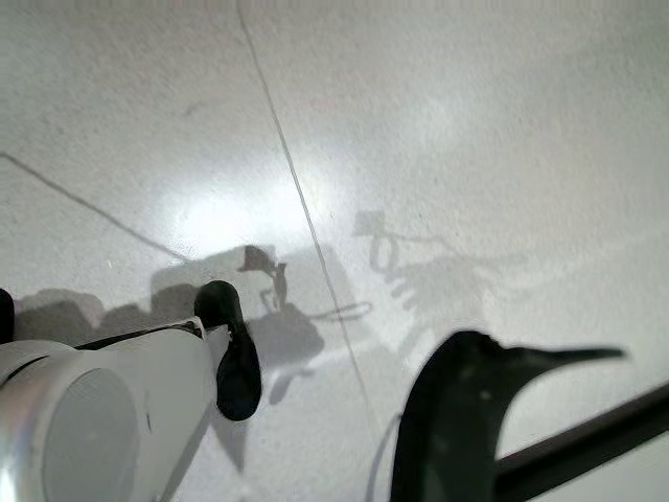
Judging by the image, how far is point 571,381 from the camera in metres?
0.252

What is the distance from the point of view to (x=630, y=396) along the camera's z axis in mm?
248

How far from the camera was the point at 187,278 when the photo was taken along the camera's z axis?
0.230 metres

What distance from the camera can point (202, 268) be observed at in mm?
229

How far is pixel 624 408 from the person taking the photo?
0.249 meters

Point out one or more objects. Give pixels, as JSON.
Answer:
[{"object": "pale tiled floor", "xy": [418, 124]}]
